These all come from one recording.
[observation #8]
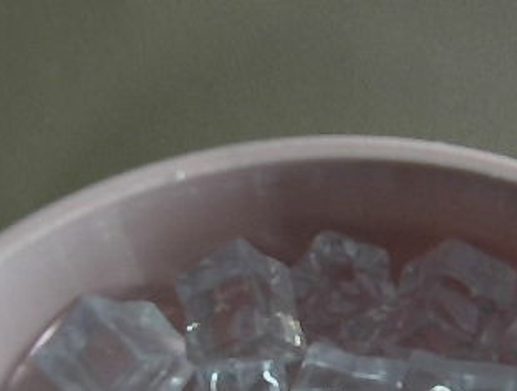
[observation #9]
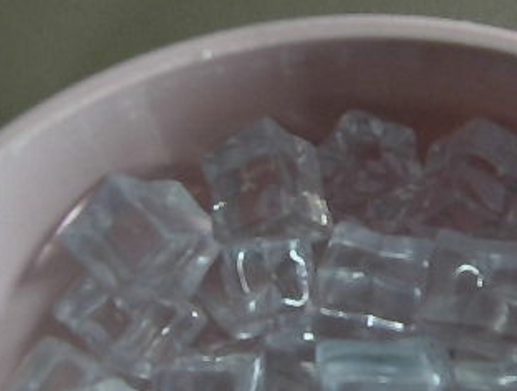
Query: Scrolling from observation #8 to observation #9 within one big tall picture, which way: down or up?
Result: down
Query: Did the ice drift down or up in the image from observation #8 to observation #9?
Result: up
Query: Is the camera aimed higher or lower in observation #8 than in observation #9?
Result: higher
